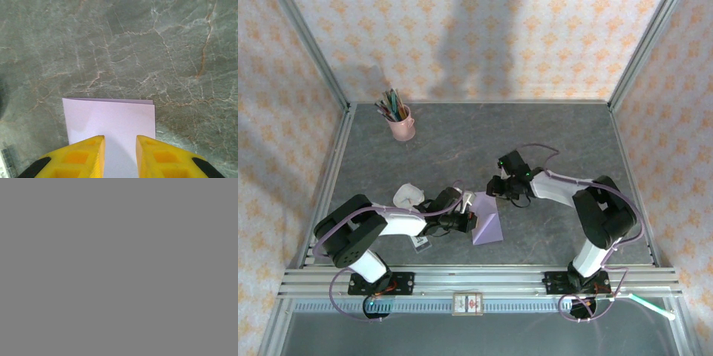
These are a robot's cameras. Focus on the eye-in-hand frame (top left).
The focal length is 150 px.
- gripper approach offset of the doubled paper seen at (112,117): 35 mm
